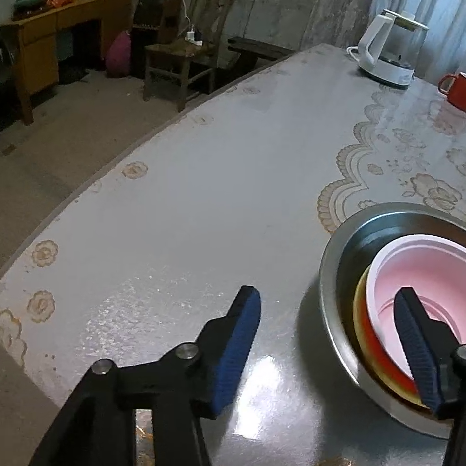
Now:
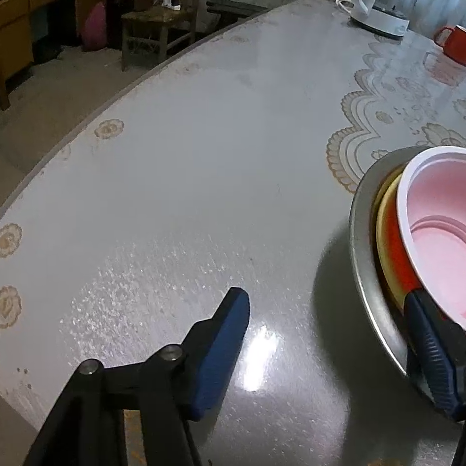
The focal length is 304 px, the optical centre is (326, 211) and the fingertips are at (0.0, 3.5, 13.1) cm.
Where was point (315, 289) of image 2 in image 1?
[297, 321]
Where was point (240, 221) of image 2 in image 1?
[239, 258]
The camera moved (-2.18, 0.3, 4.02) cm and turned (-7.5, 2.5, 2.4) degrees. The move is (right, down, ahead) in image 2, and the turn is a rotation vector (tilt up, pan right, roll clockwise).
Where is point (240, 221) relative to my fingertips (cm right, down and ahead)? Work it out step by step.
Match in image 1: (239, 258)
Lens distortion: too large to triangulate
Depth ≈ 17.6 cm
Right of the camera = (x - centre x) * depth / focal length = (240 - 326) * 17.6 / 304 = -5.0 cm
Down from the camera = (y - centre y) * depth / focal length = (221 - 211) * 17.6 / 304 = 0.6 cm
Offset = (right, down, depth) - fingertips = (-5.0, 0.6, 17.6) - (0.0, 3.5, 13.1) = (-5.0, -2.9, 4.5) cm
Would closing now pinch that exact spot? no
